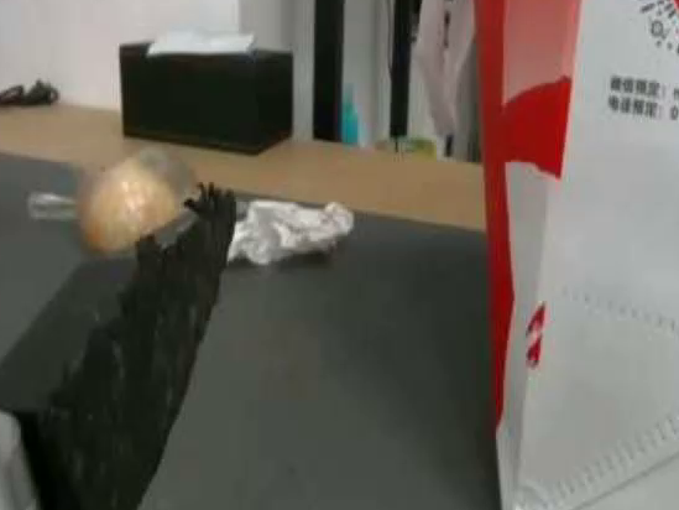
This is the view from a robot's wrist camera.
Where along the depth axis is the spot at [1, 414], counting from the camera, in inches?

Maybe 3.1 inches.

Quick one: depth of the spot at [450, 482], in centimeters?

Somewhere near 33.4 centimeters.

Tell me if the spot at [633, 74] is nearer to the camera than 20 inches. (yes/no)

Yes

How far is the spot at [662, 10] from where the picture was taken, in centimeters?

Around 21.6 centimeters.

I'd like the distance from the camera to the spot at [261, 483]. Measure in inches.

13.4 inches, roughly.

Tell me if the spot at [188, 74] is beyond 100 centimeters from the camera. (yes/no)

No

